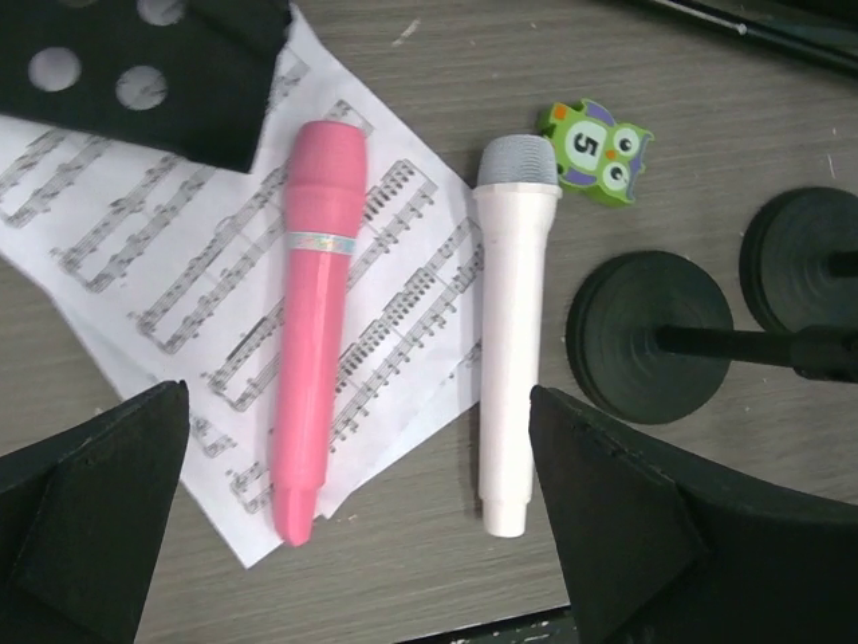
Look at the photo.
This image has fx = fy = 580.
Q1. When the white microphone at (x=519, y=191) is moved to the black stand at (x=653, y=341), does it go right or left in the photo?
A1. right

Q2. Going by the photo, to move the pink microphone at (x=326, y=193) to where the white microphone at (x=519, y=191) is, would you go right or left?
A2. right

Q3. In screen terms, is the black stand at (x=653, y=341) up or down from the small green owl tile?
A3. down

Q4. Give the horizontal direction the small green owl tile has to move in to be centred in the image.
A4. left

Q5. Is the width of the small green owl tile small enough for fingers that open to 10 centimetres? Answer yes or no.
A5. yes

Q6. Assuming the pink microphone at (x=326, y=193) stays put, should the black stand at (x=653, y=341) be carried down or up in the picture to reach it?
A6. up

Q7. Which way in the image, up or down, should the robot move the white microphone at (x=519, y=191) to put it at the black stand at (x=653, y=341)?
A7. down

